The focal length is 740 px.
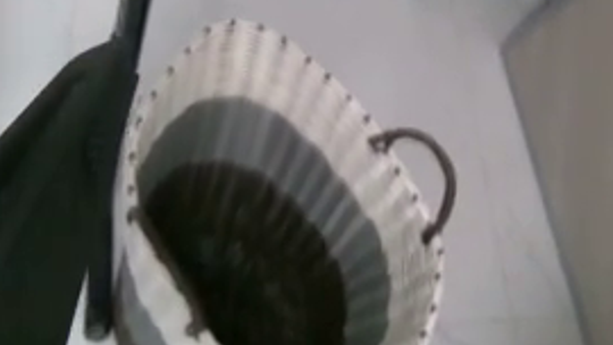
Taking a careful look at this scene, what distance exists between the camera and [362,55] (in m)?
1.507

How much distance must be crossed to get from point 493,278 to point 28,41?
94.9 centimetres

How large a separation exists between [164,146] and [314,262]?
320mm

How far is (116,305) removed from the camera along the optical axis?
1114mm

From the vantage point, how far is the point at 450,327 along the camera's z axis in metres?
1.341

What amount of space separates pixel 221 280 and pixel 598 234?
2.320 ft

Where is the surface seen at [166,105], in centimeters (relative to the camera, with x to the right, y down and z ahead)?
(-17.1, -8.5, 92.3)

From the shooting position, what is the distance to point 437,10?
1.618m

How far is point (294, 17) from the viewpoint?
149.1 cm

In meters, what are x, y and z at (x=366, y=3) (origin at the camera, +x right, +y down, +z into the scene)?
(0.133, -0.367, 1.564)

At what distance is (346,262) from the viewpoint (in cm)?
112.0

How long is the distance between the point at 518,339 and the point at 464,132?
1.369 feet

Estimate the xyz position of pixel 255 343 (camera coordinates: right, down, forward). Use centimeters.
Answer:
(-7.8, 26.9, 122.0)

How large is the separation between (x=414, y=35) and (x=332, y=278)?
0.651 m

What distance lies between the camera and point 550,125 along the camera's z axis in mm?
1501

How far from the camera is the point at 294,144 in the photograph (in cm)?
107.7

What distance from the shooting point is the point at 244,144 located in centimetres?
112.8
